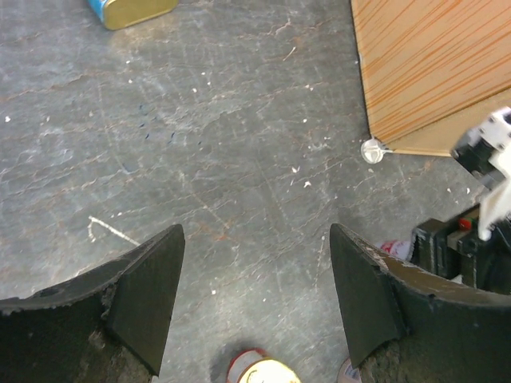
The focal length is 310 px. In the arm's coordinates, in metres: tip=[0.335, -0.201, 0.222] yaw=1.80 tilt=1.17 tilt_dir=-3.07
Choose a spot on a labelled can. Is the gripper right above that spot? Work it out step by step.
Labelled can: at (252, 366)
Where the gripper would land: (187, 255)
Error right in the picture ≈ 0.061 m
Error up in the picture ≈ -0.106 m
Picture right, in the arm's axes = (cos(yaw), sin(yaw)) = (cos(1.80), sin(1.80)) = (-0.227, 0.974)
Picture up, in the arm's axes = (-sin(yaw), cos(yaw)) = (-0.974, -0.227)
Move = error right · picture right + error up · picture up = 0.061 · (-0.227, 0.974) + (-0.106) · (-0.974, -0.227) = (0.089, 0.083) m
Goal = tip + move = (0.335, -0.201) + (0.089, 0.083) = (0.424, -0.118) m
Length of the move = √(0.089² + 0.083²) = 0.122 m
Lined up (within 0.02 m)? 0.122 ≥ 0.02, so no
